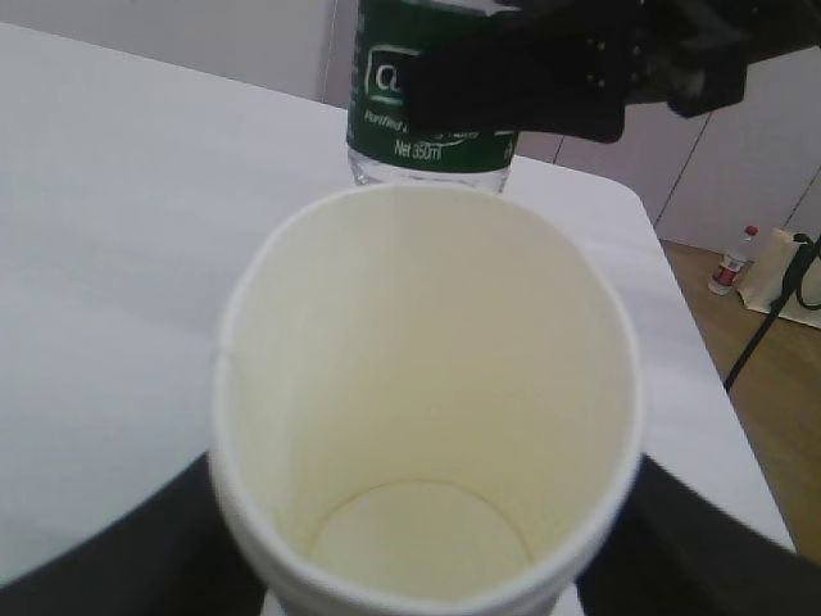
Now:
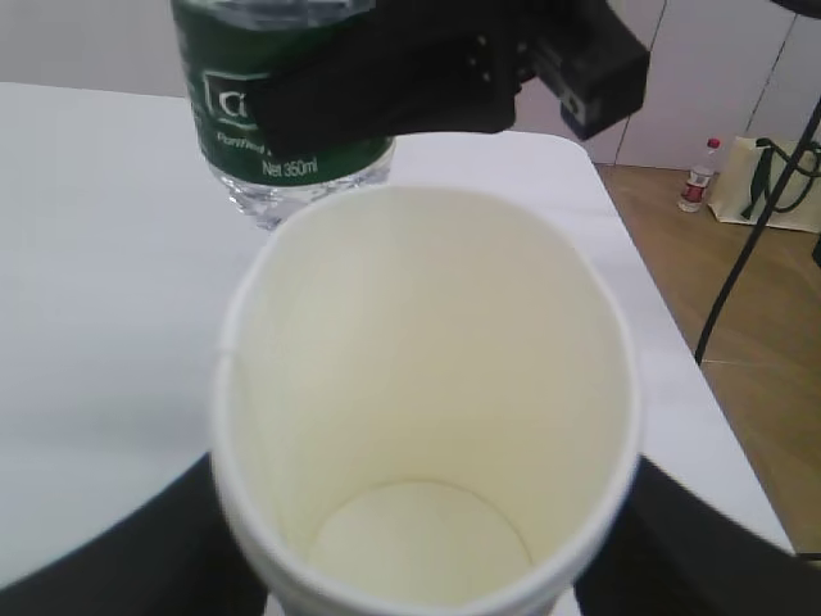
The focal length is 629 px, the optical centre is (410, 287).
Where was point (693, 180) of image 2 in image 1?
[726, 263]
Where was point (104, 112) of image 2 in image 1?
[207, 94]
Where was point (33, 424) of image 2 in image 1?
[138, 333]
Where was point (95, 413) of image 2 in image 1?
[190, 335]
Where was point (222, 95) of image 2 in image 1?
[380, 69]
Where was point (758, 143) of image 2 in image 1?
[796, 237]
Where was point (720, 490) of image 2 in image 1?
[735, 501]
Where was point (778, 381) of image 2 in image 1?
[785, 474]
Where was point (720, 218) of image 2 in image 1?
[748, 305]
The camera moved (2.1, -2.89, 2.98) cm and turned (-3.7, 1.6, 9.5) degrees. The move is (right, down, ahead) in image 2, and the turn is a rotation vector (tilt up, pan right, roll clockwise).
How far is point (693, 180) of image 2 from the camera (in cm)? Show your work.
In image 1: (726, 263)
Lens distortion: small
With the camera's turn undone = (726, 263) rotated by (3.7, -1.6, -9.5) degrees = (695, 173)
Parallax in y = 173 - 180 = -7 px, too small to triangulate
Depth ≈ 210.8 cm
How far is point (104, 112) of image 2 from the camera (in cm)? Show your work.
In image 1: (207, 94)
Lens distortion: small
With the camera's turn undone = (207, 94) rotated by (3.7, -1.6, -9.5) degrees = (150, 86)
Parallax in x = 150 - 104 = 46 px
Pixels from centre = 150 - 410 = -260 px
Depth = (focal length × move right - pixels from centre × move ahead) / parallax = (629 × 2.1 - (-260) × 2.98) / 46 = (1320.9 - (-774.8)) / 46 = 2095.7 / 46 = 45.6 cm
